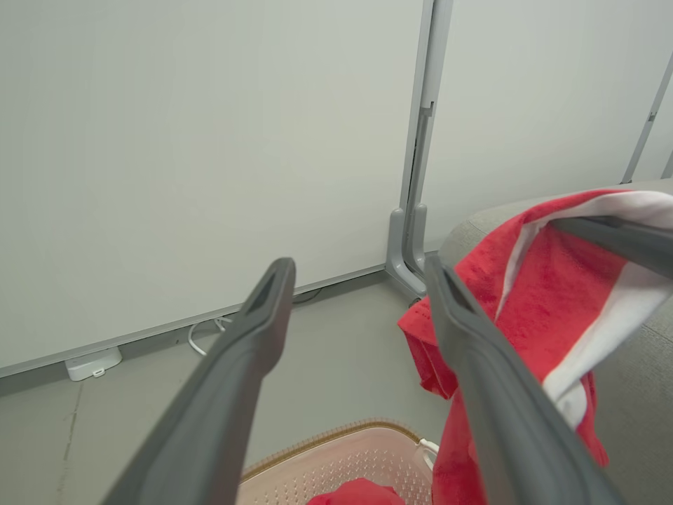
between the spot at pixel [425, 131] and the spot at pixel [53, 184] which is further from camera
The spot at pixel [425, 131].
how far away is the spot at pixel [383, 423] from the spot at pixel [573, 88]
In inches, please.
My estimate is 43 inches.
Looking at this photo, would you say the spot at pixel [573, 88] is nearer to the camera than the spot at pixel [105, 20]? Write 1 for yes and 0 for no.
0
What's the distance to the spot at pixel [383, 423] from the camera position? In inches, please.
The depth is 18 inches.
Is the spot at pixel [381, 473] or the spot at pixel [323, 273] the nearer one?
That's the spot at pixel [381, 473].
